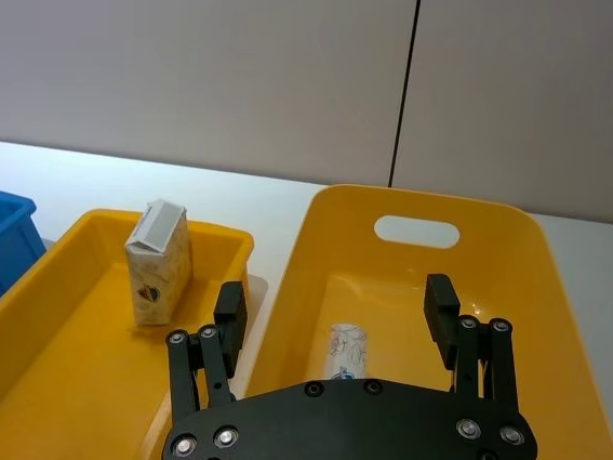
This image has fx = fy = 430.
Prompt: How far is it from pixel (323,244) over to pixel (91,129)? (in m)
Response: Approx. 0.425 m.

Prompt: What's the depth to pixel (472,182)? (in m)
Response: Approx. 0.556 m.

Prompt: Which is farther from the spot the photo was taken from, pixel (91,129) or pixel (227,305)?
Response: Pixel (91,129).

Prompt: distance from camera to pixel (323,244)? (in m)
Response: Approx. 0.425 m.

